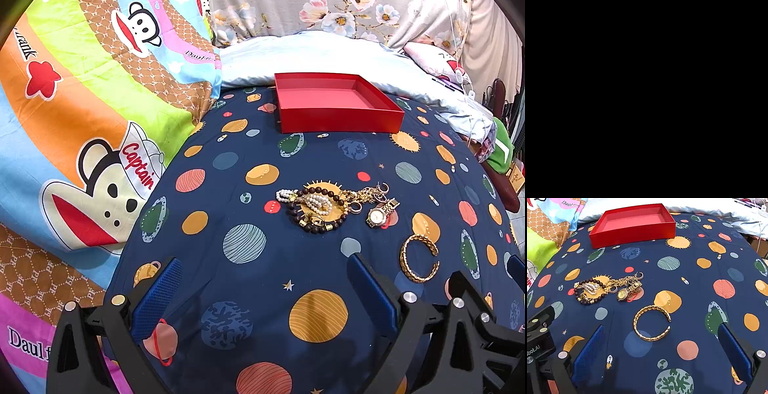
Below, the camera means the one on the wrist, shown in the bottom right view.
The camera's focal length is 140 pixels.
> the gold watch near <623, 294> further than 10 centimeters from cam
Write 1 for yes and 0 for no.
1
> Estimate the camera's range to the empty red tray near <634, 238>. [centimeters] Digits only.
35.5
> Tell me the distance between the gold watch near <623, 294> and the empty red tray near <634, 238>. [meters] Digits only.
0.190
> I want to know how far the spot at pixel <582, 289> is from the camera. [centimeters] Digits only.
27.4
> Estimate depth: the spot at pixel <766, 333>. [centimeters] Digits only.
16.7
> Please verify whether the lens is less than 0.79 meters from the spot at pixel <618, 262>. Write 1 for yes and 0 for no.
1
